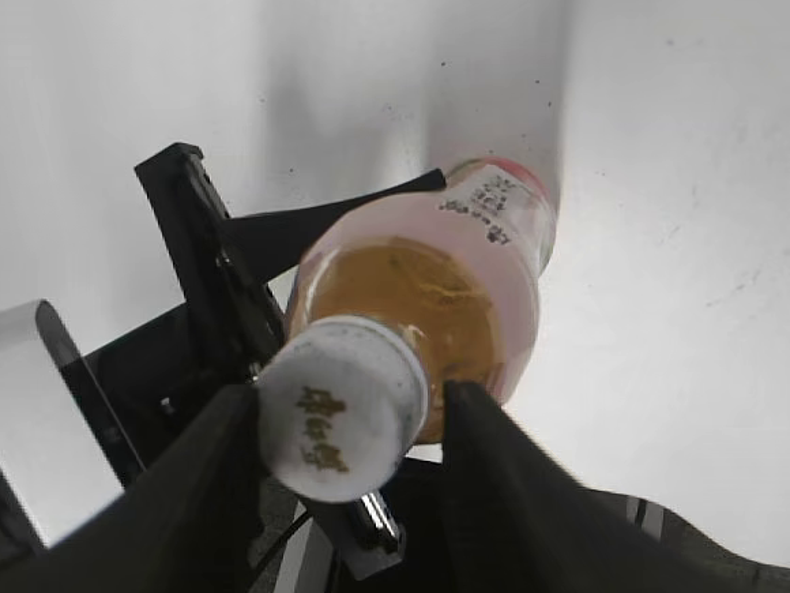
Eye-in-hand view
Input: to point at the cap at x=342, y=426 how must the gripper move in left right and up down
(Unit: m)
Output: 0.002 left / 0.011 up
